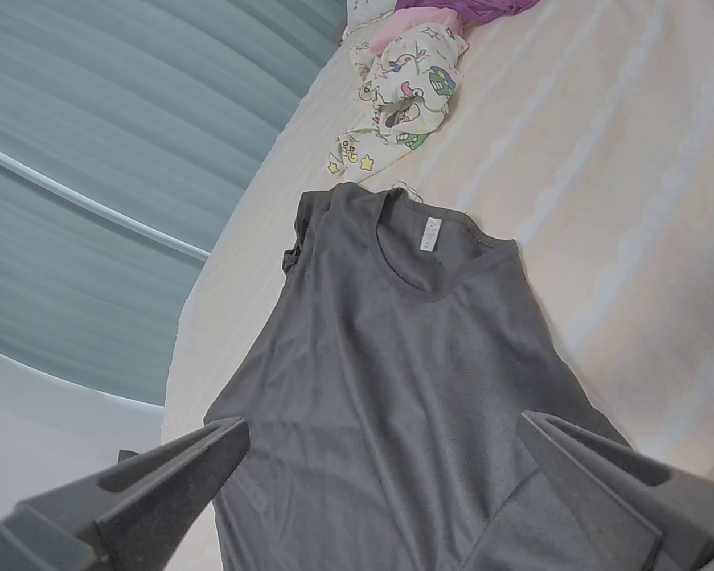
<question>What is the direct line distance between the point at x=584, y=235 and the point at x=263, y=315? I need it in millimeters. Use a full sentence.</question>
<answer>A straight line from the point at x=584, y=235 to the point at x=263, y=315 would be 493 millimeters long.</answer>
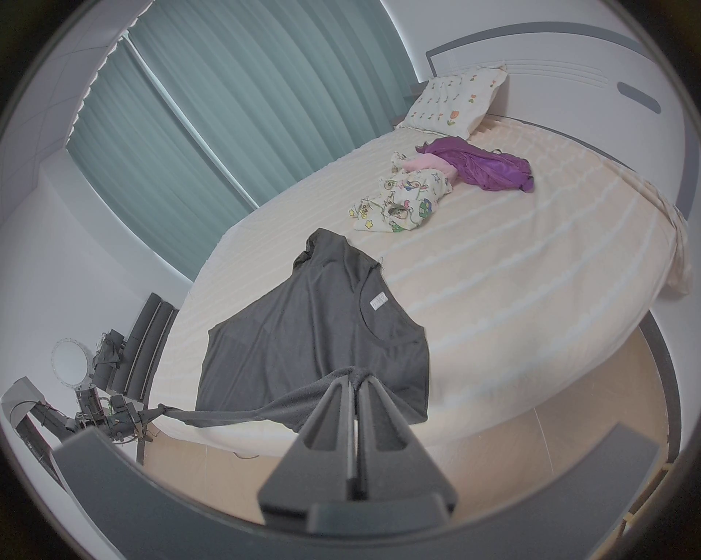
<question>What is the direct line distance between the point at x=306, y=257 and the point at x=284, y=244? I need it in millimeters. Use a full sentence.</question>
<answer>A straight line from the point at x=306, y=257 to the point at x=284, y=244 would be 209 millimeters long.</answer>
